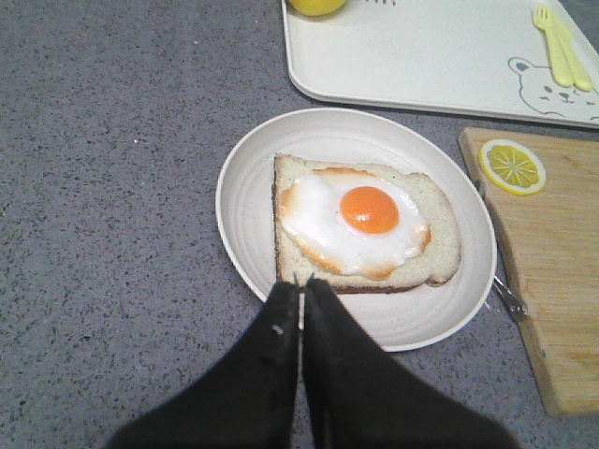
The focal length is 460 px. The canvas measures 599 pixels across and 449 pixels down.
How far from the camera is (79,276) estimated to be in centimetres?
27.6

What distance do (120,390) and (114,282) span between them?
0.06 meters

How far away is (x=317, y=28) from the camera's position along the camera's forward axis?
0.48m

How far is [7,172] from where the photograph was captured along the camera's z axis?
308mm

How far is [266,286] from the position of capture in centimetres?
28.4

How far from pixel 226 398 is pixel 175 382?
0.21m

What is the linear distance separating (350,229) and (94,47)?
0.894ft

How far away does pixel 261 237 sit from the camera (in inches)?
12.44

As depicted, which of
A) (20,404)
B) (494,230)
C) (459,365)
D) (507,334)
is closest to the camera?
(20,404)

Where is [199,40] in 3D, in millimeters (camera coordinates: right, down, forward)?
(-93, -152, 429)

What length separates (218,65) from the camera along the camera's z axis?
1.359ft

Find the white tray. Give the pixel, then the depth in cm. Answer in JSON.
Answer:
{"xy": [421, 56], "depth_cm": 49.2}

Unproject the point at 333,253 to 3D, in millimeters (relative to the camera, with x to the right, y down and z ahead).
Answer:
(22, 33, 296)

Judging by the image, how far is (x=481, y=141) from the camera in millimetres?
403

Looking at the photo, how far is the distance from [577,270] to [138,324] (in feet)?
1.01

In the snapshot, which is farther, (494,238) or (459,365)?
(494,238)

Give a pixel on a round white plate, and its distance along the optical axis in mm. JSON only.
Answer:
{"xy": [248, 187], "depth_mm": 334}

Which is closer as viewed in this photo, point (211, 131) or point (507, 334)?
point (507, 334)

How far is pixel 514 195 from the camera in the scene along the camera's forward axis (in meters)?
0.37

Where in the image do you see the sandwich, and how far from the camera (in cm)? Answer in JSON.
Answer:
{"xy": [360, 220], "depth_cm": 31.2}
